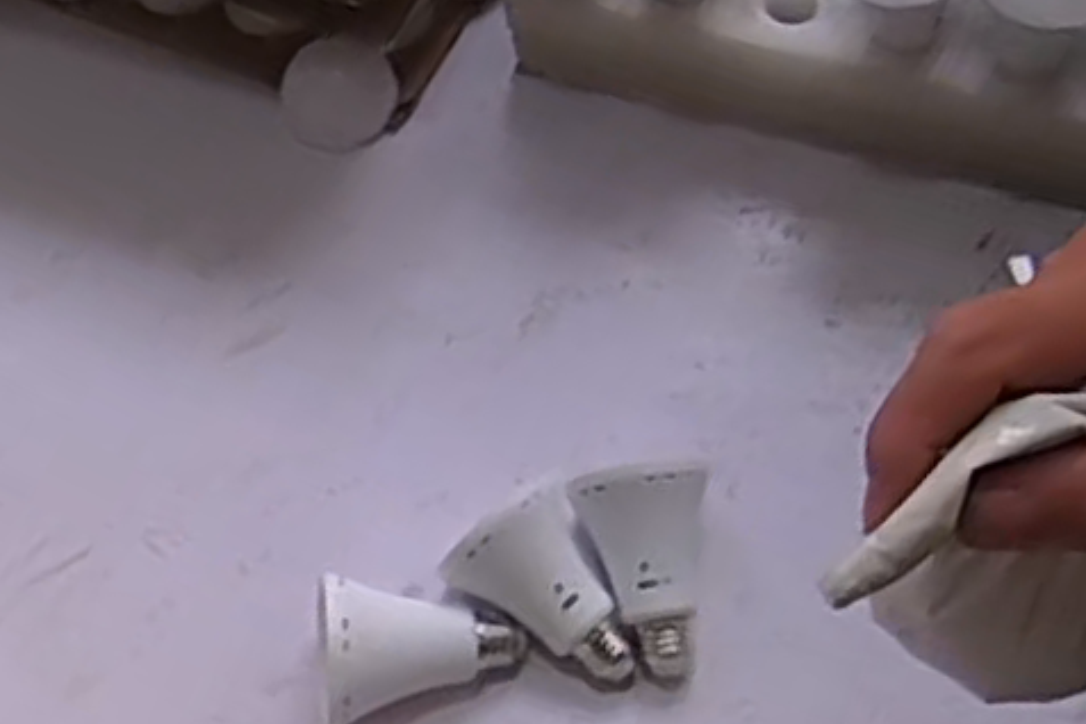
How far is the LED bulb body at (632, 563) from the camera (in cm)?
62.6
